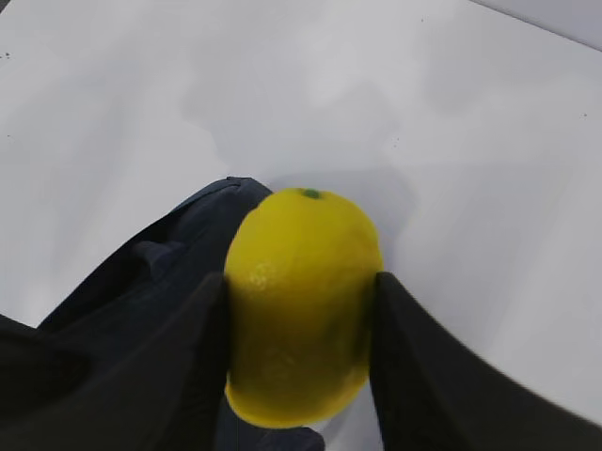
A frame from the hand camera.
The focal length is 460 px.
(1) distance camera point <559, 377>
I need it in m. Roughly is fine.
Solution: 0.36 m.
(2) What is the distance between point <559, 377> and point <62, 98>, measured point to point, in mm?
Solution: 534 mm.
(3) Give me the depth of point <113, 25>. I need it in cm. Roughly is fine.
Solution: 51 cm.
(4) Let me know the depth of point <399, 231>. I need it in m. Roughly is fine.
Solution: 0.40 m.
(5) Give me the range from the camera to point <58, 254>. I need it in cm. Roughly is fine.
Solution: 45 cm.
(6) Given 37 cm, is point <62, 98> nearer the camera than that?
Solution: No.
